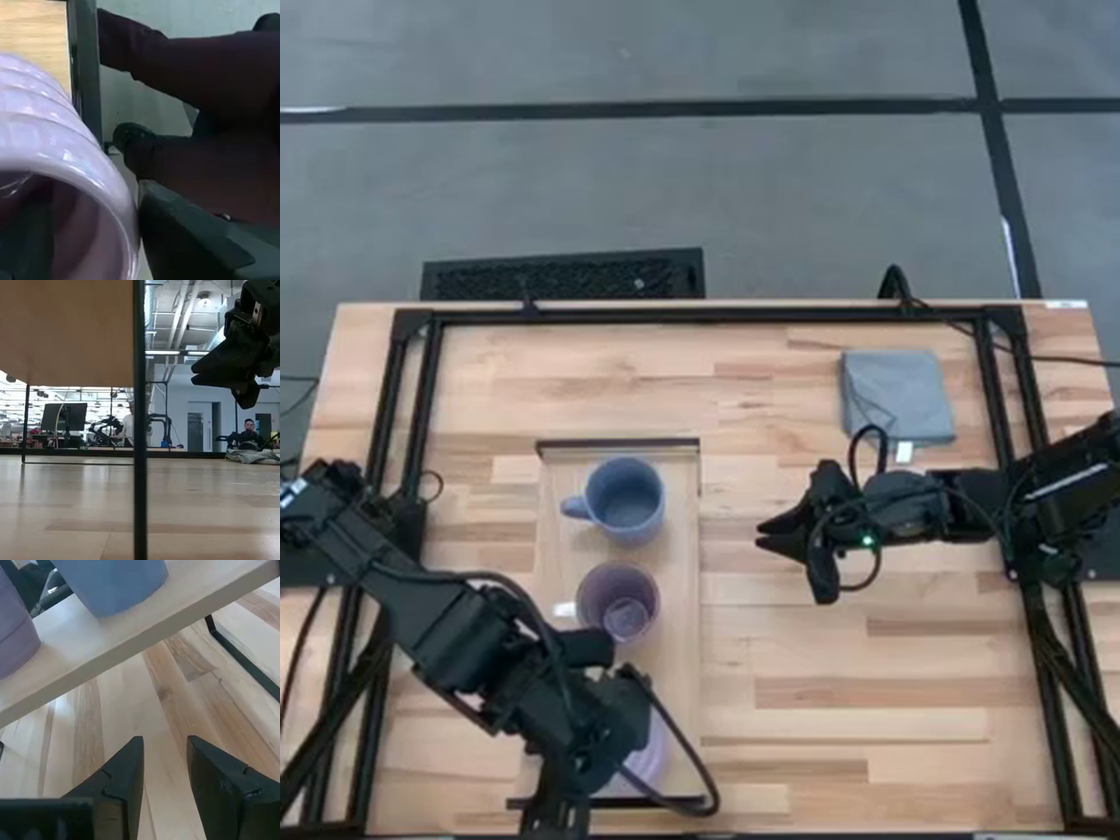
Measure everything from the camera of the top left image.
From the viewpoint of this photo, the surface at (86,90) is 20cm away.
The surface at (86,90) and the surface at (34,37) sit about 5cm from each other.
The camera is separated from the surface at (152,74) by 95cm.
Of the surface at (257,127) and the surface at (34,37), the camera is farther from the surface at (257,127).
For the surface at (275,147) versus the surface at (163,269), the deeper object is the surface at (275,147).
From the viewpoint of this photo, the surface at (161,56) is 92cm away.
